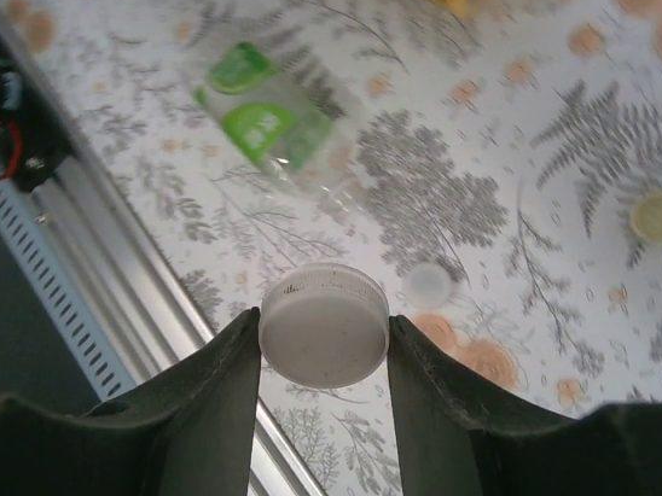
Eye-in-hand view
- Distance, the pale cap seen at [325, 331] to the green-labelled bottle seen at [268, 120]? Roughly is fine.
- Looks like 21 cm.
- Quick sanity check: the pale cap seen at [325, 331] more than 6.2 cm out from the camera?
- yes
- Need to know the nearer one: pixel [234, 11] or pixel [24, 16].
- Pixel [234, 11], I think.
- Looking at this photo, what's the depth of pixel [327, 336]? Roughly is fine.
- Depth: 13 cm.
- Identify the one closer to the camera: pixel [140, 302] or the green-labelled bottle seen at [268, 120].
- That would be the green-labelled bottle seen at [268, 120].
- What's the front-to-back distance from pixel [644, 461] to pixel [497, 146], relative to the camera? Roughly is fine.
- Just about 28 cm.
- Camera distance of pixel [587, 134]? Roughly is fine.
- It's about 30 cm away.
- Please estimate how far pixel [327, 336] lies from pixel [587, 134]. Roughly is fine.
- approx 25 cm
